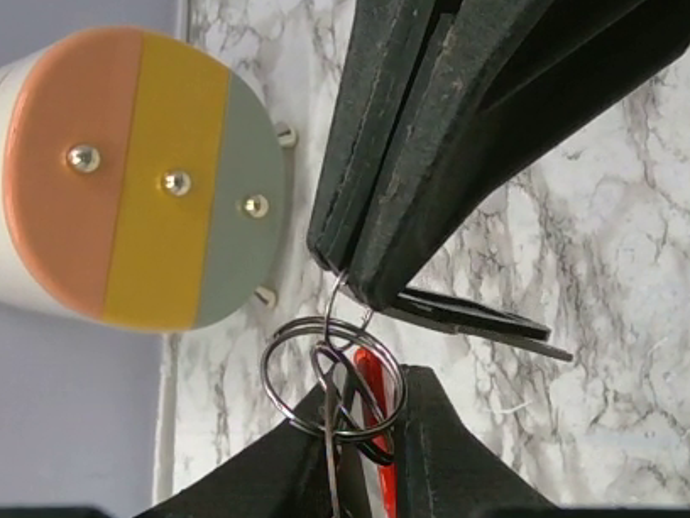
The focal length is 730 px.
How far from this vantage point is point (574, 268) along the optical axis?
0.485m

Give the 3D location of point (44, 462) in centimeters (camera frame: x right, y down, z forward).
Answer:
(-27.7, 19.0, 69.7)

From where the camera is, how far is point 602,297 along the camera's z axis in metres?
0.467

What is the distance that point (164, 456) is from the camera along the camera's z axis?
76.9 cm

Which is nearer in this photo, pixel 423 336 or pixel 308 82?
pixel 423 336

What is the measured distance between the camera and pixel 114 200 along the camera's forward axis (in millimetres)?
555

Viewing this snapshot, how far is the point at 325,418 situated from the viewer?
111 millimetres

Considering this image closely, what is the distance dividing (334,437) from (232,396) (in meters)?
0.617

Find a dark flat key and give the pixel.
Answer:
(474, 320)

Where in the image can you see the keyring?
[268, 368]

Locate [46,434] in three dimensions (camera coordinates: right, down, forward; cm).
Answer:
(-27.7, 16.4, 70.1)

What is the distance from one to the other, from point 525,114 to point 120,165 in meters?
0.474

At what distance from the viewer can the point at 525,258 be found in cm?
51.2

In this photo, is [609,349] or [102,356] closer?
[609,349]

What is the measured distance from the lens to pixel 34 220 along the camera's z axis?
517 millimetres

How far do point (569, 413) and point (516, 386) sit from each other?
0.142ft

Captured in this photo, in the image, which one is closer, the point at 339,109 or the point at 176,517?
the point at 176,517

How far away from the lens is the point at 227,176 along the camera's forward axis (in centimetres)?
62.2

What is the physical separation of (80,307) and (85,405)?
230mm
